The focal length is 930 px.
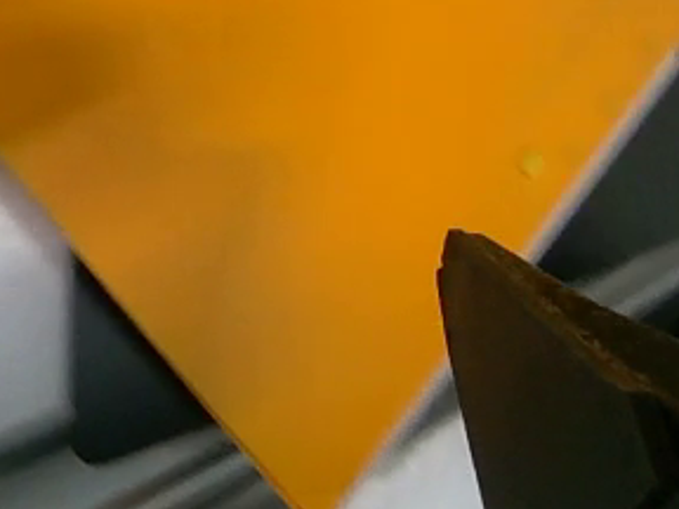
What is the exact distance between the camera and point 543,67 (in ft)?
0.874

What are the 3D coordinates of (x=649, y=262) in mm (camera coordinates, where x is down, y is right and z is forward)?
(2, 131, 416)

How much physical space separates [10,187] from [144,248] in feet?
0.098

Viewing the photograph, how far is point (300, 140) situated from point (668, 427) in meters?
0.139

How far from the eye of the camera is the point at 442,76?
0.777ft

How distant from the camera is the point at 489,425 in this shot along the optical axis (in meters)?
0.129

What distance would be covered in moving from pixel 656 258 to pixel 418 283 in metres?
0.209

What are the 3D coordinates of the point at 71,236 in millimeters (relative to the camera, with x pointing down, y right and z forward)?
(-3, -52, 176)

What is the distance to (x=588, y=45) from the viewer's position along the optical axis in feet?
0.917

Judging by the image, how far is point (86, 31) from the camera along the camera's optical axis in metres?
0.165

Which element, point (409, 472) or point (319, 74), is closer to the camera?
point (319, 74)

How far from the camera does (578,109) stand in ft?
0.931

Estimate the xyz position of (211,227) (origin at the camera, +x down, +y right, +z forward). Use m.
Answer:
(-0.006, -0.027, 0.196)

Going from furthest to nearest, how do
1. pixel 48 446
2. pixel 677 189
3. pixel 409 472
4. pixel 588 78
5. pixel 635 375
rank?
pixel 677 189 > pixel 409 472 > pixel 588 78 > pixel 48 446 > pixel 635 375

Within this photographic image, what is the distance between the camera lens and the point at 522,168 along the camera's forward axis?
0.272 m

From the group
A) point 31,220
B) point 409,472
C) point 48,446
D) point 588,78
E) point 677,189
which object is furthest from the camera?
point 677,189

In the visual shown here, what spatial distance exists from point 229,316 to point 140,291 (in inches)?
0.98

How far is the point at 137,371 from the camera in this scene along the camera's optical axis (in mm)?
212

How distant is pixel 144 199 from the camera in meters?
0.183

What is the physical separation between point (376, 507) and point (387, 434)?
51 mm

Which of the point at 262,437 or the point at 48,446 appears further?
the point at 262,437

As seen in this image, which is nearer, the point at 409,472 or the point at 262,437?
the point at 262,437

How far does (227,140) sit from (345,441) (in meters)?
0.094
